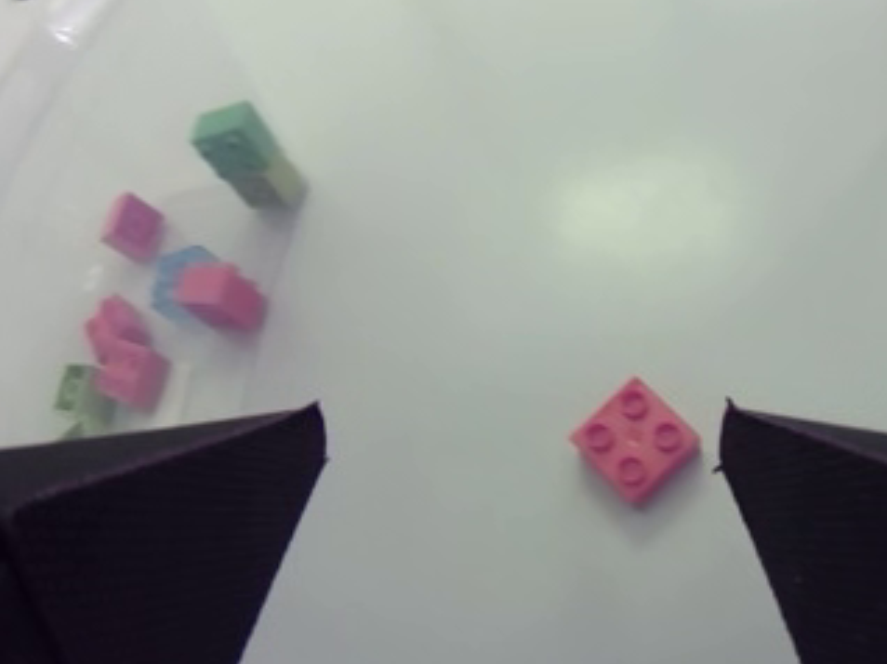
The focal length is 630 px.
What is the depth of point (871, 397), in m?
0.20
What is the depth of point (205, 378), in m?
0.29
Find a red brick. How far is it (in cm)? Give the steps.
Location: (637, 439)
Opposite edges: (602, 478), (671, 409)
Size in the image = √((671 - 602)² + (478 - 409)²) = 98 px
Real size ≈ 3.2 cm
Distance from the camera = focal length × real size / size in the image = 630 × 3.2 / 98 = 20.6 cm
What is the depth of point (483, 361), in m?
0.25
